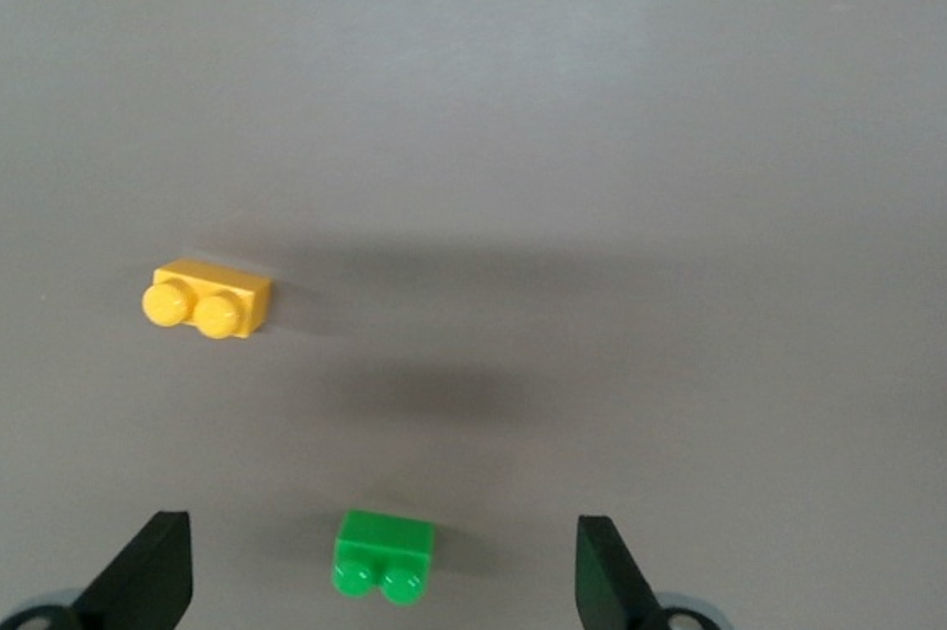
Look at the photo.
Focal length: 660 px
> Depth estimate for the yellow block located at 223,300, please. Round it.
39 cm
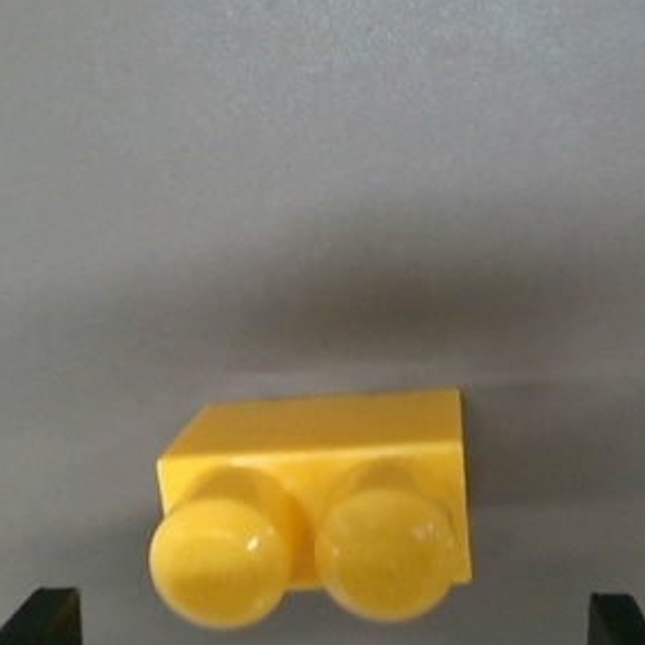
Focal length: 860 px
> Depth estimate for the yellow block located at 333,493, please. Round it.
17 cm
